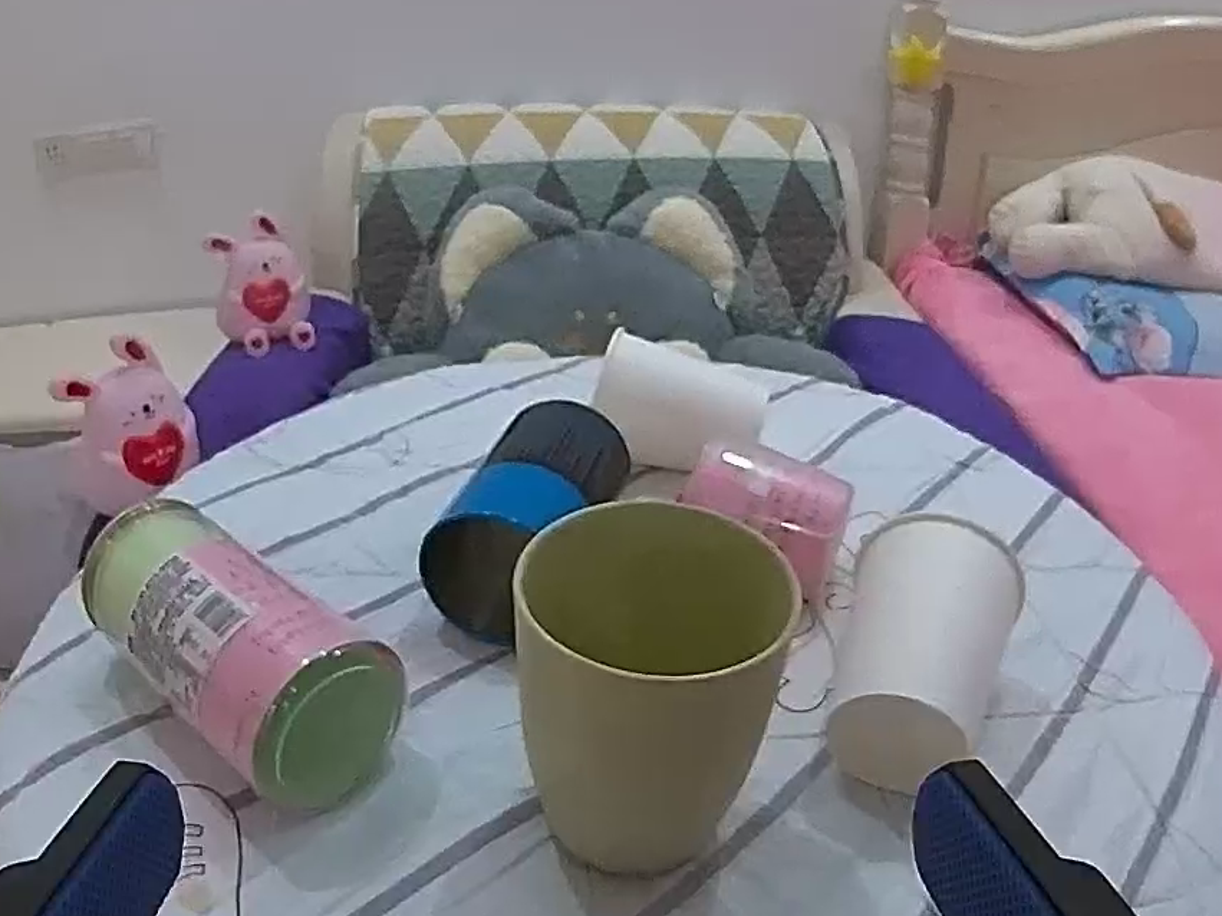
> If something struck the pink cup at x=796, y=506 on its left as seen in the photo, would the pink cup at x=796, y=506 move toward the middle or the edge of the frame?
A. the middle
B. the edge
B
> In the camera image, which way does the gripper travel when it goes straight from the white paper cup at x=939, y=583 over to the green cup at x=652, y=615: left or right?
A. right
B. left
B
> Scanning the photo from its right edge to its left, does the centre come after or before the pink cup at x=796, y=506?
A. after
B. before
A
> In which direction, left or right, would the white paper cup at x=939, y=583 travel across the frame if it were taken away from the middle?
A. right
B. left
A
